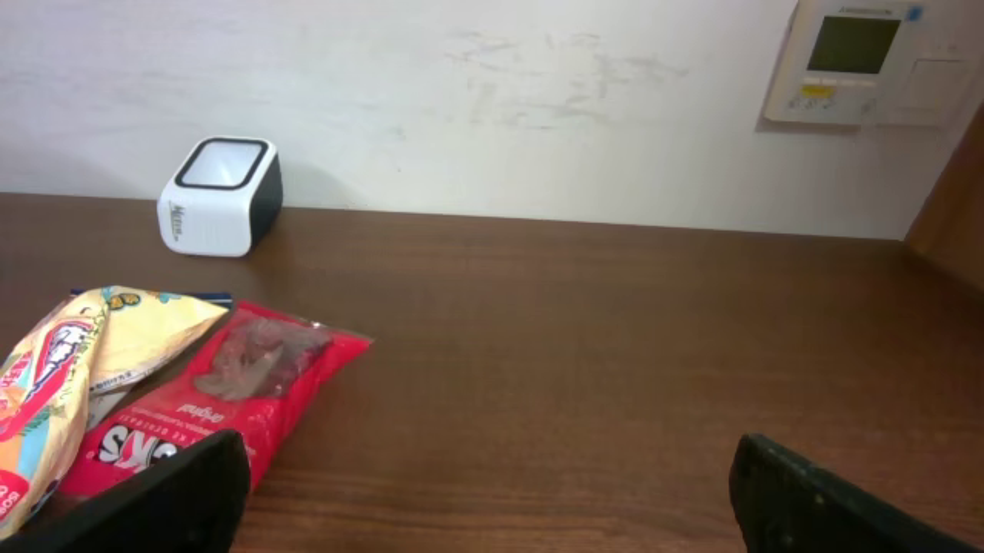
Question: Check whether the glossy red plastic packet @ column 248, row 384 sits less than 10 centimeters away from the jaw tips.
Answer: nope

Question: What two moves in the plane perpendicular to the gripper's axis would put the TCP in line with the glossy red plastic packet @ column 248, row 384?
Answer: 14.6 centimeters left and 11.5 centimeters down

